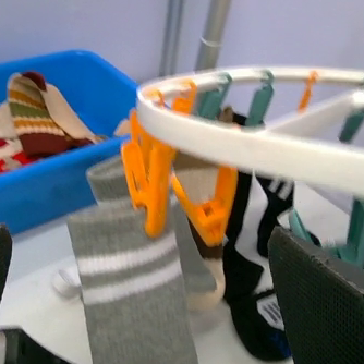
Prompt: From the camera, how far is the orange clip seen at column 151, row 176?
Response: About 0.249 meters.

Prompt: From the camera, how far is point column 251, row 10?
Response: About 0.770 meters.

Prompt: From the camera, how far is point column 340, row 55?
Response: About 0.670 meters.

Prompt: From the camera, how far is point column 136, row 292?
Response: About 0.263 meters.

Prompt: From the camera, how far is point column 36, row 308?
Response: About 0.492 meters.

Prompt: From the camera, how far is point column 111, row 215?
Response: About 0.257 meters.

